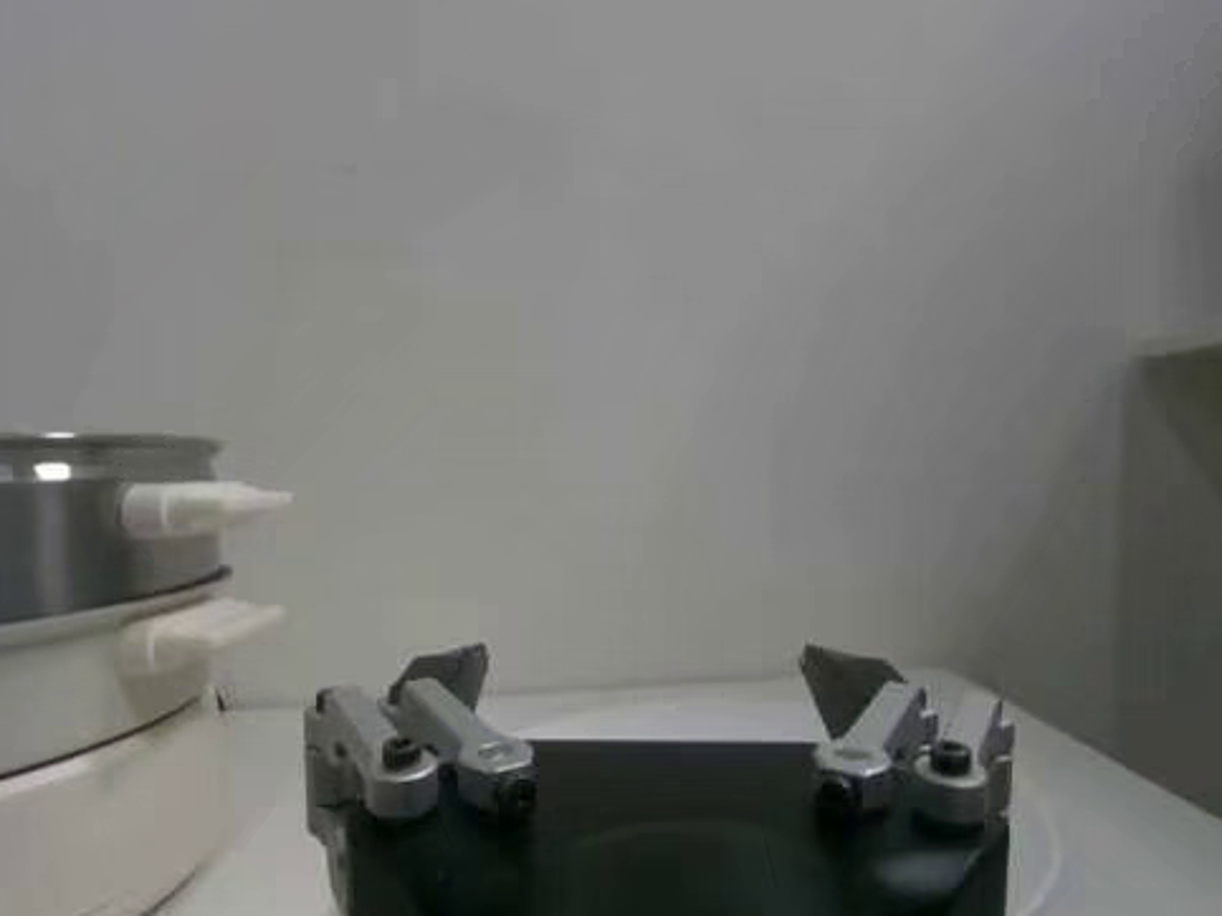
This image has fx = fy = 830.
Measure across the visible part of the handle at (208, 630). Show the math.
Real size ~ 8.2 cm
Edges: (119, 655), (283, 610)
Apparent size = sqrt((283 - 119)**2 + (655 - 610)**2) = 170 px
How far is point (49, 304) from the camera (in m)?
0.694
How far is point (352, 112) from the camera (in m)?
0.700
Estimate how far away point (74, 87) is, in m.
0.686
